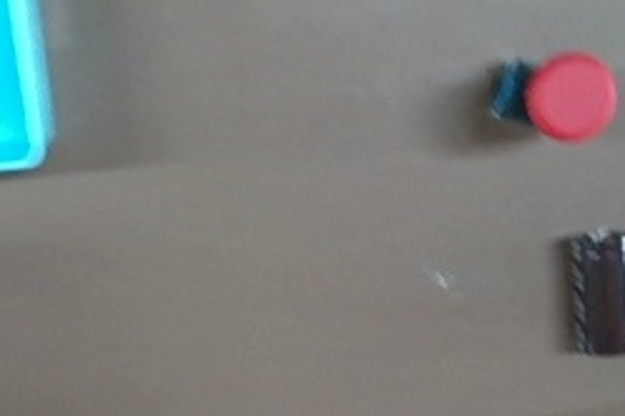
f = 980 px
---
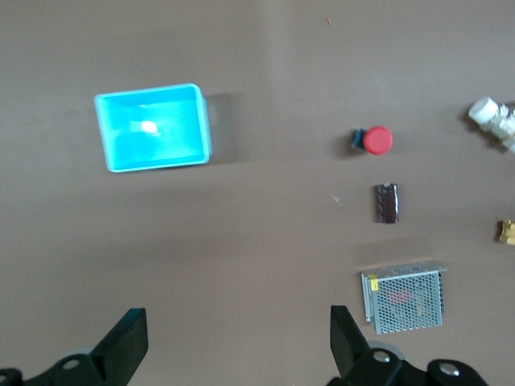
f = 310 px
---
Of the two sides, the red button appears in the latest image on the right.
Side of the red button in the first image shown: right.
